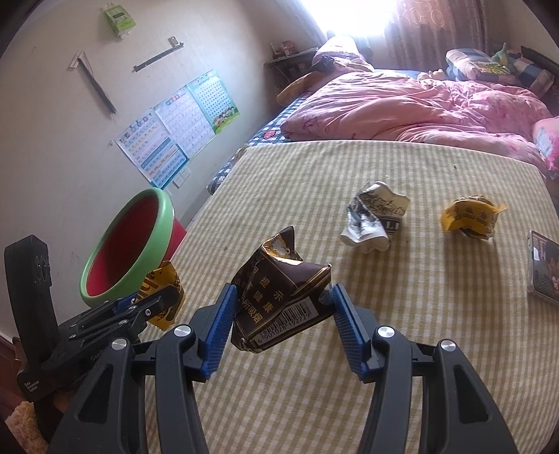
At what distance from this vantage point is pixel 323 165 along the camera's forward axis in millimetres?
304

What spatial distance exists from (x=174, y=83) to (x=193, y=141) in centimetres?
54.2

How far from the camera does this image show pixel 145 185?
4.630 ft

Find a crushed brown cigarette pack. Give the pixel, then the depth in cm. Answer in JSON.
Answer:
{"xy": [278, 298], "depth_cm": 10.4}

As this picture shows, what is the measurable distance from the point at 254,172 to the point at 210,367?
32.0cm

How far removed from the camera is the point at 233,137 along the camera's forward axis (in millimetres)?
2025

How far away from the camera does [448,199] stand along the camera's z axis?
19.6 cm

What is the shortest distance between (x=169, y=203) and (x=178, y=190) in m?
1.508

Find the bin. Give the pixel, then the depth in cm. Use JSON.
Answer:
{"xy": [130, 243], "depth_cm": 41.2}

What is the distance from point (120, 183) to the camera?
1241 millimetres

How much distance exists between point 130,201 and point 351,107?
2.762 feet

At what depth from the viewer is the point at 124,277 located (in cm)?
23.5

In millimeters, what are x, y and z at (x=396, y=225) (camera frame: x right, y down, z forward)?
(109, -2, 189)

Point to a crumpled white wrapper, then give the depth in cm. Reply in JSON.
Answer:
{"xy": [373, 221], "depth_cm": 17.5}

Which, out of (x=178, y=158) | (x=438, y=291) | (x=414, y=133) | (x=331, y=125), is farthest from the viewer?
(x=178, y=158)

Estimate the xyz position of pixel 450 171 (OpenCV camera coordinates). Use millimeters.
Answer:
(215, -72, 217)

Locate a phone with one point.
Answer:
(549, 269)

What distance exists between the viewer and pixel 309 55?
198.4 centimetres

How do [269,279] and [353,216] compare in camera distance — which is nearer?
[269,279]

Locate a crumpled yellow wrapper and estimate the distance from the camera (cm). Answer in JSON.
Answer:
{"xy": [469, 216], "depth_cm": 15.1}

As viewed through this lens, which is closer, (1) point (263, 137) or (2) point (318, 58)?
(1) point (263, 137)

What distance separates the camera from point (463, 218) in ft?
0.510
